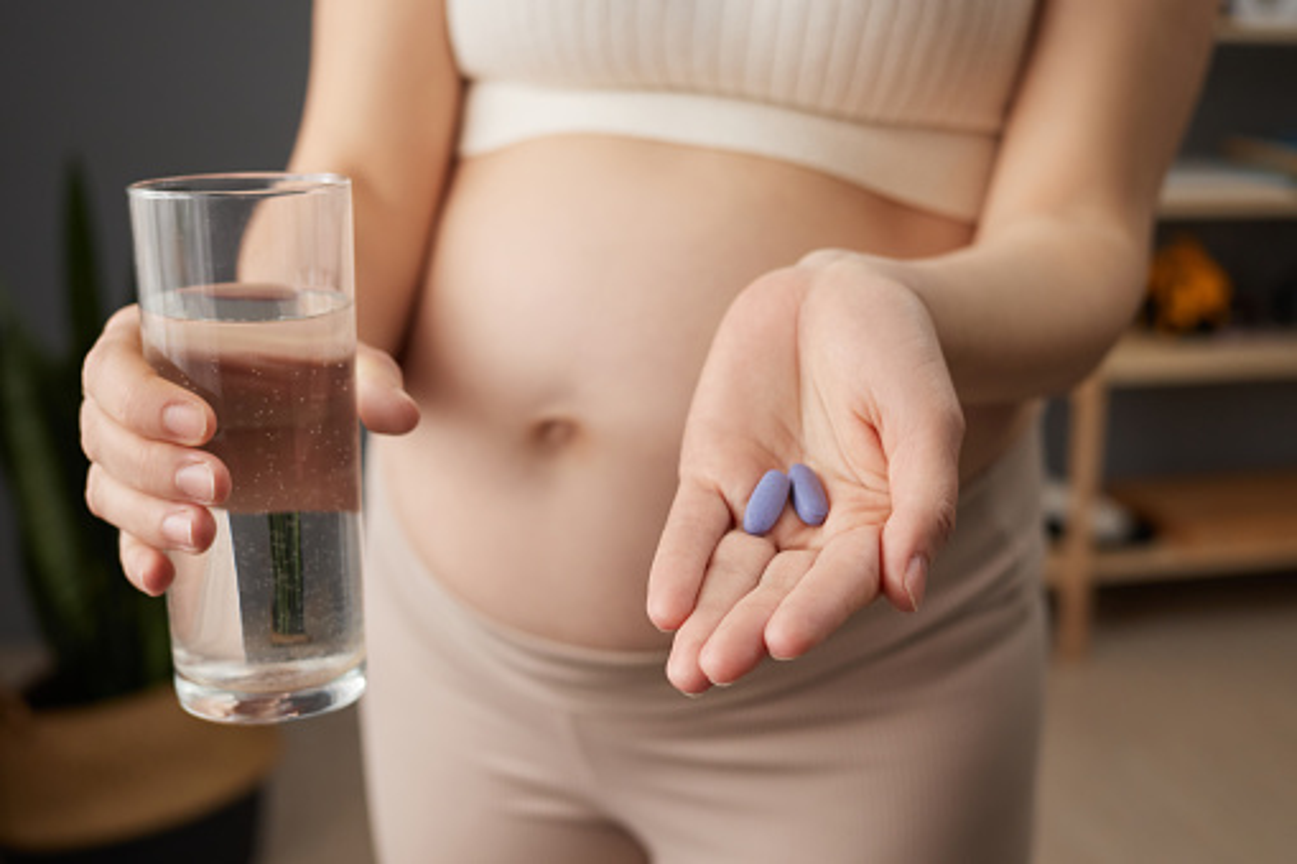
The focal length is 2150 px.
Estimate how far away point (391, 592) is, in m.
0.72
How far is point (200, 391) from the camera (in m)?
0.55
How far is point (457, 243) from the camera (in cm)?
71.0
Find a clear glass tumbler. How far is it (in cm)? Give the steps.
Pixel: (271, 434)
Edge pixels: (240, 174), (281, 720)
Span in the image = sqrt((281 - 240)^2 + (720 - 174)^2) = 548 px
Actual span: about 14.2 cm
Depth = focal length * actual span / span in the image = 2150 * 14.2 / 548 = 55.7 cm
